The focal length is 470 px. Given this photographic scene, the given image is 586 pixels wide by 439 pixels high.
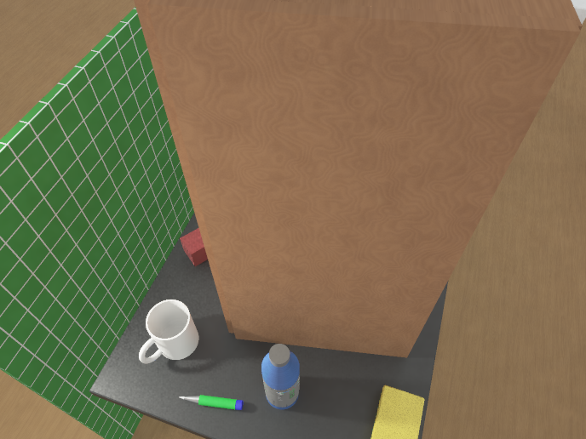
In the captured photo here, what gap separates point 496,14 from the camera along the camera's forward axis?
13.65 inches

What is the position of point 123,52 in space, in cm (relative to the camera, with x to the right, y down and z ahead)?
(-35.8, -35.5, 100.0)

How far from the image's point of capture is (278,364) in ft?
2.210

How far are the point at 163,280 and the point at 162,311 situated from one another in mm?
122

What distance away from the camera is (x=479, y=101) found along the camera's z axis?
1.287 feet

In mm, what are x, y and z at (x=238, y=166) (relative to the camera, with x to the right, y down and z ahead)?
(-58, -56, 495)

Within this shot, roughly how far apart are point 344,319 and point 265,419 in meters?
0.223

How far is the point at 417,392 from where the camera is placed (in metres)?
0.829

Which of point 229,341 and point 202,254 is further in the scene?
point 202,254

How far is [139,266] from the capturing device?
4.327 feet

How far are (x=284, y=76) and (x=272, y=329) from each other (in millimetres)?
540

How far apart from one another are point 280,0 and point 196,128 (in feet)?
0.497

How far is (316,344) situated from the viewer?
864 mm

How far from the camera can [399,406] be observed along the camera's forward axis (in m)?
0.790

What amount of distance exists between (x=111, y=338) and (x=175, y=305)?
0.537 m

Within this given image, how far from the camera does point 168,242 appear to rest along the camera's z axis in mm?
1452

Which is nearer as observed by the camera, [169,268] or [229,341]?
[229,341]

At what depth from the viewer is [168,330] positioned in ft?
2.937

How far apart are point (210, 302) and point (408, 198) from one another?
0.547 m

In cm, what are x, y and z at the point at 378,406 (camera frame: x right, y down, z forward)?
(14.5, 31.6, 80.4)
